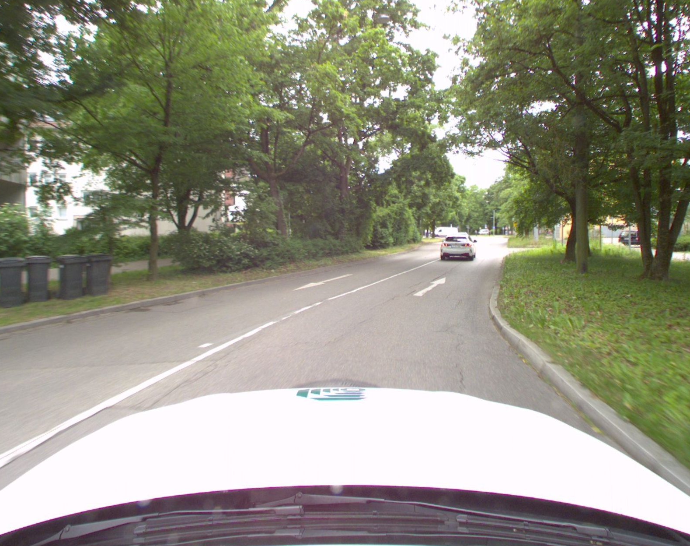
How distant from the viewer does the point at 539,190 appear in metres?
24.0

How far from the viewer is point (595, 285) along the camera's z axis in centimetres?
1055

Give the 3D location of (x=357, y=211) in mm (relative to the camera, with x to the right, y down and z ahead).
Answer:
(736, -3753, 25742)

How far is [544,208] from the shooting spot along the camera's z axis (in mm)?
22353

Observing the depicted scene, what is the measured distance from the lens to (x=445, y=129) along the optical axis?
18.6 metres

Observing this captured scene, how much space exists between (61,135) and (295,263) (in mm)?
9230

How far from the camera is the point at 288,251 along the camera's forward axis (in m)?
17.1

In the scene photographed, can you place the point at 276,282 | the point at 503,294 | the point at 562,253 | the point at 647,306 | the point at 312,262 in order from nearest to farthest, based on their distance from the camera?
the point at 647,306, the point at 503,294, the point at 276,282, the point at 312,262, the point at 562,253

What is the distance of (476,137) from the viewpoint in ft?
59.0

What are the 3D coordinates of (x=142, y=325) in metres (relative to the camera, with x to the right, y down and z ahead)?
(-3.51, 0.87, 7.30)

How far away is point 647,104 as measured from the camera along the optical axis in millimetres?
12041

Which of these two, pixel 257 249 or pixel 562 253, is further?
pixel 562 253

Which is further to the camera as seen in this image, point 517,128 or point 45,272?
point 517,128

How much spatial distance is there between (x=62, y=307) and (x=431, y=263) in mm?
16198

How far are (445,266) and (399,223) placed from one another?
749 inches

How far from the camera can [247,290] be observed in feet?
38.2

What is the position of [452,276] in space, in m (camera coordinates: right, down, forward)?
(3.76, 0.07, 15.25)

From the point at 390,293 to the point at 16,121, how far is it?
9919 millimetres

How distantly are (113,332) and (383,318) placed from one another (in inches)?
176

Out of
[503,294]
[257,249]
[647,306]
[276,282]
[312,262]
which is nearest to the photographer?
[647,306]

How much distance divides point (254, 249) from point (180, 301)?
5.26 meters

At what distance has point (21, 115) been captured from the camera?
7750mm

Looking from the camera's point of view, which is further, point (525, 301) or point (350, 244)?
point (350, 244)
